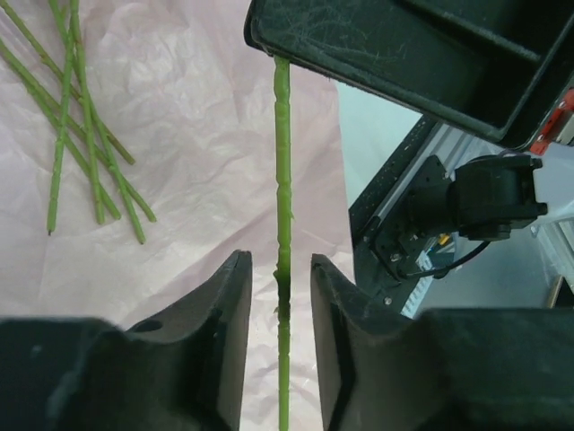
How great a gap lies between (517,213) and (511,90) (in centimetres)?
28.7

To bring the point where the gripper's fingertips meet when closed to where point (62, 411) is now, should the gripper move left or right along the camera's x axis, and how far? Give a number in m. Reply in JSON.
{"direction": "left", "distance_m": 0.017}

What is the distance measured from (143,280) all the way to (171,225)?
1.97 inches

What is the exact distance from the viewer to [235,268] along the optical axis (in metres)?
0.12

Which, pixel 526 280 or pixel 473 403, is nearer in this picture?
pixel 473 403

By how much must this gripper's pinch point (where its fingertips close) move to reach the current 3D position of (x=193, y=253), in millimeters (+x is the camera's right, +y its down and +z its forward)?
(-78, 13, 154)

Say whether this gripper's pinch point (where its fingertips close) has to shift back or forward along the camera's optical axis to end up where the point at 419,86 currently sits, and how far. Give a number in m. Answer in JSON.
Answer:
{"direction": "back", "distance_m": 0.045}

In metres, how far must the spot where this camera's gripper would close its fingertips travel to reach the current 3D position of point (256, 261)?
0.19

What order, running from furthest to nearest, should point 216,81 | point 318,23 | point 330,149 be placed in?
point 330,149, point 216,81, point 318,23

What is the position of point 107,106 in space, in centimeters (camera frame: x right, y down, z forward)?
(-14.5, -8.9, 28.1)

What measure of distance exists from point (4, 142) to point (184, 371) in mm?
266

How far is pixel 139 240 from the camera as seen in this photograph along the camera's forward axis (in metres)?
0.28

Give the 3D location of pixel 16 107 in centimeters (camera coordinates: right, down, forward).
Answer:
(-19.3, -7.8, 24.7)

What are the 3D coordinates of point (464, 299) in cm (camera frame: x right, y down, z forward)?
(25.8, 12.0, 51.2)

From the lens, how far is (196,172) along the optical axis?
316 millimetres

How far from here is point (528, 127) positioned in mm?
102

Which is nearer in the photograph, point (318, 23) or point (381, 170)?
point (318, 23)

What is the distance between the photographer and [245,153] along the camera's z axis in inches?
13.61

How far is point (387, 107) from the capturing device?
0.48m

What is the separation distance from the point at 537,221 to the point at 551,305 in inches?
15.78

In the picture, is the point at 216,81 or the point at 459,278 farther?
the point at 459,278

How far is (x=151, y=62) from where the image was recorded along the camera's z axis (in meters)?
0.30

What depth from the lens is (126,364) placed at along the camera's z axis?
4.1 cm

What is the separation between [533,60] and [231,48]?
12.13 inches

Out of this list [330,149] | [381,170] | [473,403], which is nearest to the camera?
[473,403]

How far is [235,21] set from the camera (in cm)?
35.8

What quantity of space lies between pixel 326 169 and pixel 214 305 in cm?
32.7
